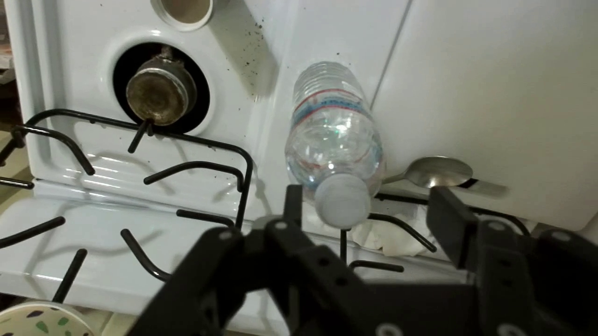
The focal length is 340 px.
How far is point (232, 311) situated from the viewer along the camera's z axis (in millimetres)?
113

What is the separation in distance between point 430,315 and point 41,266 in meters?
0.384

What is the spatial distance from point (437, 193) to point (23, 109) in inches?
16.00

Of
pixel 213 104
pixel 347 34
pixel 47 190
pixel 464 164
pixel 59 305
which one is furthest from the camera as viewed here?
pixel 47 190

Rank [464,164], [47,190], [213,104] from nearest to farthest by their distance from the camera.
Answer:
1. [464,164]
2. [213,104]
3. [47,190]

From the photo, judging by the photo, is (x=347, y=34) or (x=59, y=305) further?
(x=347, y=34)

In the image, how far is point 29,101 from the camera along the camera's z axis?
13.73 inches

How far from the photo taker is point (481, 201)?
0.397 metres

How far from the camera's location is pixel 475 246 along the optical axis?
0.110 m

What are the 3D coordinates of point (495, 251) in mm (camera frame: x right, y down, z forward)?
(57, 24, 100)

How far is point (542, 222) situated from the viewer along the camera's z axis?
1.355 feet

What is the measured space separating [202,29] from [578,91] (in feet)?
1.215

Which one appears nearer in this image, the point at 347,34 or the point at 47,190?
the point at 347,34

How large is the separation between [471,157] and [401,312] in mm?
334

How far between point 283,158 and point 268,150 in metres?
0.019

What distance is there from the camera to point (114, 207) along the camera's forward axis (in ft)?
1.318

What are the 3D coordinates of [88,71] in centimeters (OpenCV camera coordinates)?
(-22.0, -10.2, 35.5)

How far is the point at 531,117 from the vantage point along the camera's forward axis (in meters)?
0.346

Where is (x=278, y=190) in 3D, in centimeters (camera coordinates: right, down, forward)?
(-2.6, 2.5, 39.9)

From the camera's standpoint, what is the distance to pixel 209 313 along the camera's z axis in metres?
0.088

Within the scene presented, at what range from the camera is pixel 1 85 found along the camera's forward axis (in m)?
0.476

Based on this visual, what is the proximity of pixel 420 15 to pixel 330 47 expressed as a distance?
0.270 ft

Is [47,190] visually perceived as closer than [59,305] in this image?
No
